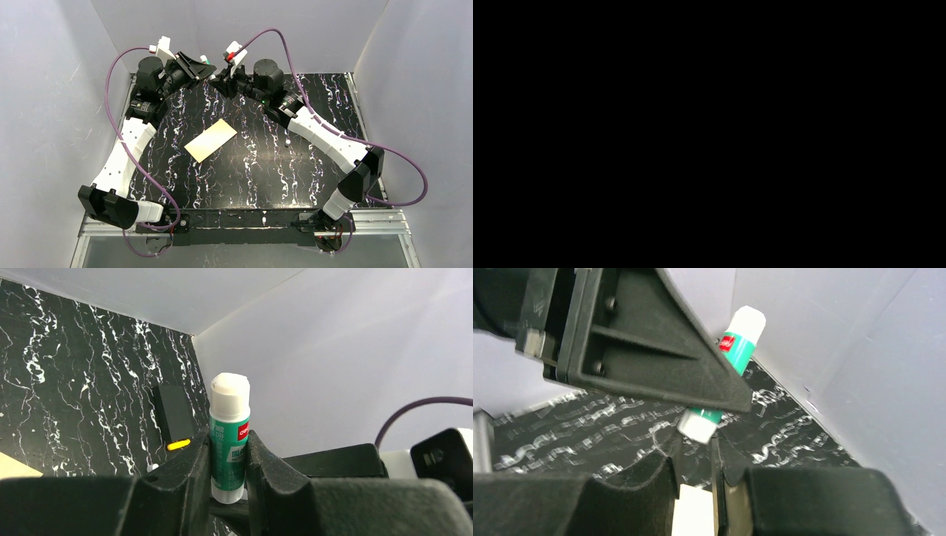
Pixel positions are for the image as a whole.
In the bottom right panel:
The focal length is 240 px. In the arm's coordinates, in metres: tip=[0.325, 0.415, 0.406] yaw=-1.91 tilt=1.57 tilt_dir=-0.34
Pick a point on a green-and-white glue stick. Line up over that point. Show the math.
Green-and-white glue stick: pixel (735, 346)
Going straight down, the gripper lands at: (697, 432)
Gap right in the image: about 0.019 m
Gap up in the image: about 0.021 m
Image right, in the arm's axes = (cos(yaw), sin(yaw)) = (cos(-1.91), sin(-1.91)) = (-0.333, -0.943)
Image up, in the arm's axes = (-sin(yaw), cos(yaw)) = (0.943, -0.333)
Move = gap right * image right + gap up * image up = 0.019 * (-0.333, -0.943) + 0.021 * (0.943, -0.333) = (0.013, -0.025) m
Goal = tip + move = (0.325, 0.415) + (0.013, -0.025) = (0.338, 0.390) m
Distance to move = sqrt(0.013^2 + (-0.025)^2) = 0.028 m
Lined up before moving (within 0.02 m)? 0.028 >= 0.02, so no
